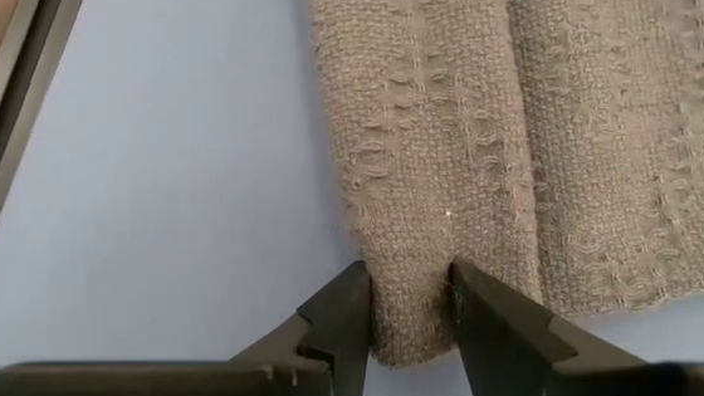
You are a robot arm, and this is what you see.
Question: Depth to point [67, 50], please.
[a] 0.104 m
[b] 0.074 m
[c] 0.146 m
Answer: [a]

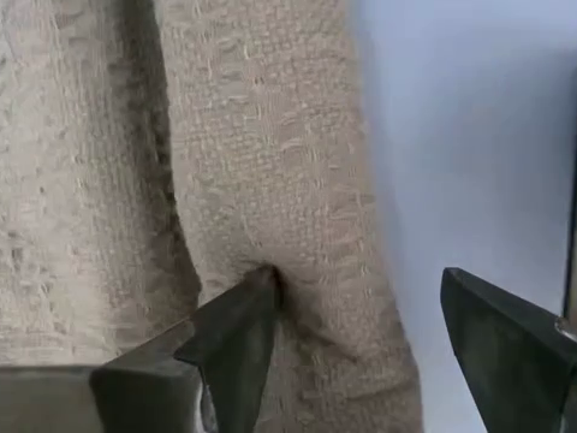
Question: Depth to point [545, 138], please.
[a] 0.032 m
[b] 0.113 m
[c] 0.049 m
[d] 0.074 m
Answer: [b]

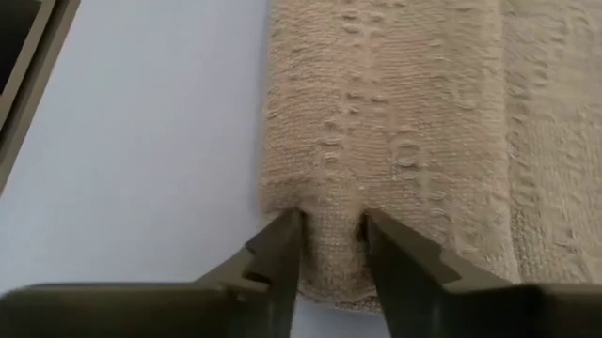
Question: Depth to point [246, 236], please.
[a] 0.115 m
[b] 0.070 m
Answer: [a]

